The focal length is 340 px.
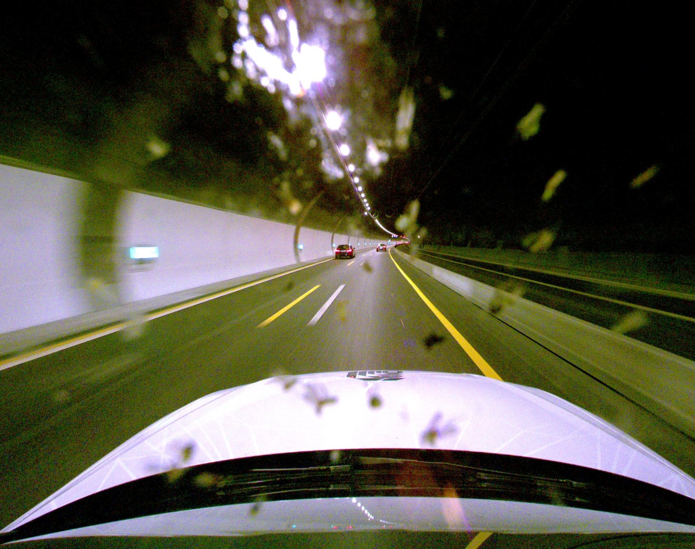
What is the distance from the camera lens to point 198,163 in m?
11.6

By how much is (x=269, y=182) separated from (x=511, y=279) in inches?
495

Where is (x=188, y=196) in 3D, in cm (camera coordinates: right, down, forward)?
(-551, -272, 1212)

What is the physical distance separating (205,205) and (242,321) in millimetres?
8064

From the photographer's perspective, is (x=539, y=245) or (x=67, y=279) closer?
(x=67, y=279)

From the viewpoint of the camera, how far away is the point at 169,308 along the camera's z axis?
28.5 ft

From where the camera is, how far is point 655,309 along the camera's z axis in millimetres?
7134

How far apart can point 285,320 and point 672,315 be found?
7804 mm

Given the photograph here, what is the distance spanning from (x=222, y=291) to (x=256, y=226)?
8.50 metres

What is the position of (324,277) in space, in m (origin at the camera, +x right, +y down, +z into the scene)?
(-1.01, 0.11, 15.84)

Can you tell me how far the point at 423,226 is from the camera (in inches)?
2835

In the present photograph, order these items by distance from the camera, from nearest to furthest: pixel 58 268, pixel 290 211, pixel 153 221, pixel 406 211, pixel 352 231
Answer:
pixel 58 268 < pixel 153 221 < pixel 290 211 < pixel 406 211 < pixel 352 231

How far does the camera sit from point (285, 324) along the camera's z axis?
664 centimetres

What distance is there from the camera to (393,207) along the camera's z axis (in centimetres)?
5878

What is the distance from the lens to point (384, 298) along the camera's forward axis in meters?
9.43

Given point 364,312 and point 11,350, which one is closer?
point 11,350

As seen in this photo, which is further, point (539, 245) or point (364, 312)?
point (539, 245)

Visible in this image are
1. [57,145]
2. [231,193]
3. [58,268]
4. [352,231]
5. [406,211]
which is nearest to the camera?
[57,145]

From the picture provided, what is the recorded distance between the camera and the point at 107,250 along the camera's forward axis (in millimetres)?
9180

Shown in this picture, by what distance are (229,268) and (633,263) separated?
16.7 m

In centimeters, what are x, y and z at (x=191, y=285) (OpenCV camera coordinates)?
(-553, 33, 1276)

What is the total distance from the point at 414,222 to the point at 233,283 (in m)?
68.4

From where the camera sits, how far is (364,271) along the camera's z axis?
62.0 ft
